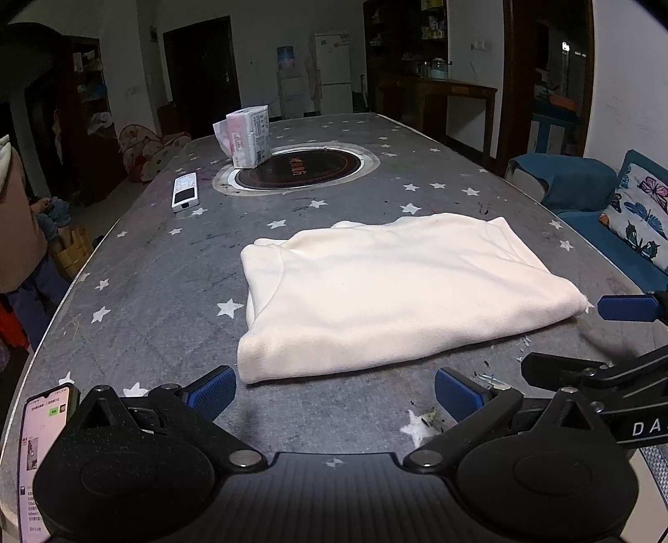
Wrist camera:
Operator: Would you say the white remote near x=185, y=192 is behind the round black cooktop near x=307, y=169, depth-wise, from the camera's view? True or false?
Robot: false
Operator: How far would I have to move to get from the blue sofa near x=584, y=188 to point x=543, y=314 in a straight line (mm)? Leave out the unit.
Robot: 1313
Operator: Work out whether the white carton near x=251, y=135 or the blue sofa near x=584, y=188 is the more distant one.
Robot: blue sofa
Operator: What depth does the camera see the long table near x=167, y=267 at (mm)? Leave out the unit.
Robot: 315
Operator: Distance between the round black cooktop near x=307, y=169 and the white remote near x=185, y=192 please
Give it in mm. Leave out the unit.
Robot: 223
